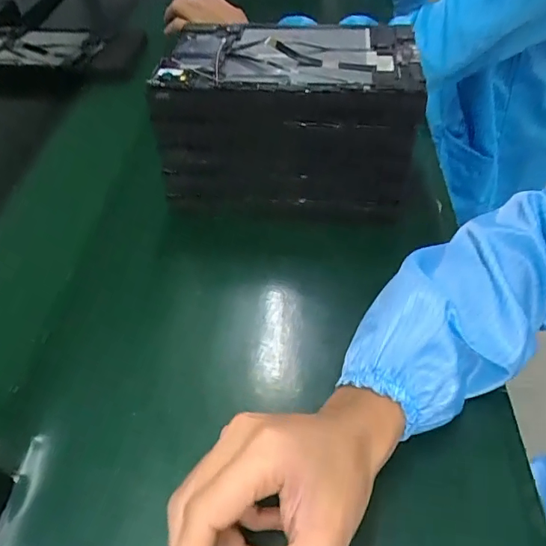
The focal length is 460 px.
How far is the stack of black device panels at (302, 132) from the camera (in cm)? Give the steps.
Opposite edges: (149, 113), (425, 113)
Real size ≈ 28.9 cm
Size in the image = 425 − 149 = 276 px
Distance from the camera = focal length × real size / size in the image = 460 × 28.9 / 276 = 48.2 cm
